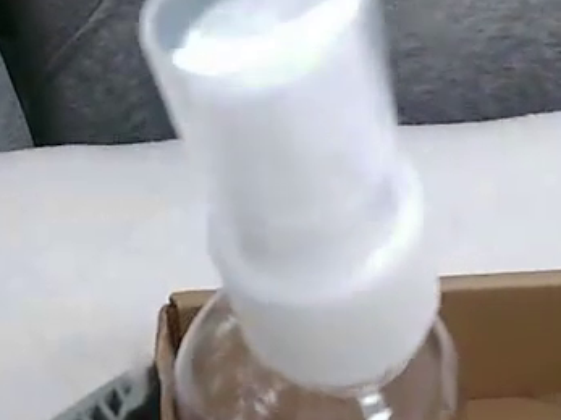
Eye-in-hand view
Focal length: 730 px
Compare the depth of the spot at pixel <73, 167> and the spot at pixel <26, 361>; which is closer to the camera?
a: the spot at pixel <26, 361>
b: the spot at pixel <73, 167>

a

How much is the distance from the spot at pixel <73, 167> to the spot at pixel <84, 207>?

0.7 inches

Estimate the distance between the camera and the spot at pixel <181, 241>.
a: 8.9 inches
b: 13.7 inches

a

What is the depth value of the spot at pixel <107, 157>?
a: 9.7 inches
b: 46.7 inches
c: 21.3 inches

a

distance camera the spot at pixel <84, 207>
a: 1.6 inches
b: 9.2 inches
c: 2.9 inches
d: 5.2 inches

b

